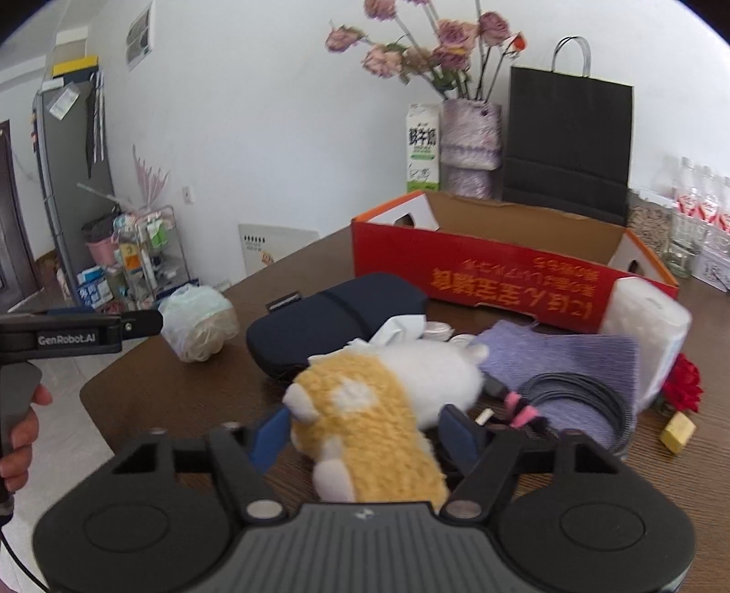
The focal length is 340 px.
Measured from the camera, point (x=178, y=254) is 162.5cm away.
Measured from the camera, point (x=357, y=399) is 15.7cm away.
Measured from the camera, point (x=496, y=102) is 58.7cm away.
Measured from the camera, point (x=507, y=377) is 22.8cm away.
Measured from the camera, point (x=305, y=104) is 84.6cm away.
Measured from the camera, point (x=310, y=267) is 43.4cm away.
